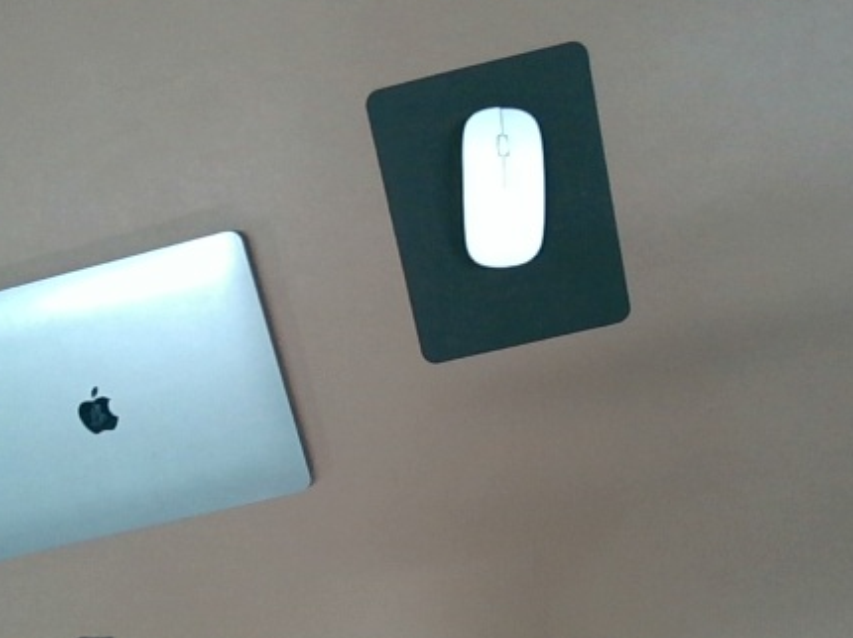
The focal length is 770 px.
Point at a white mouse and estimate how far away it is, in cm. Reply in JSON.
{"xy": [500, 153], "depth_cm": 54.2}
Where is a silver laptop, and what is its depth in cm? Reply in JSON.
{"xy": [100, 401], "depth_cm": 60.9}
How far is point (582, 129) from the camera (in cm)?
56.4
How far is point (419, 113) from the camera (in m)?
0.56
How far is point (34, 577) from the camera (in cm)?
65.1
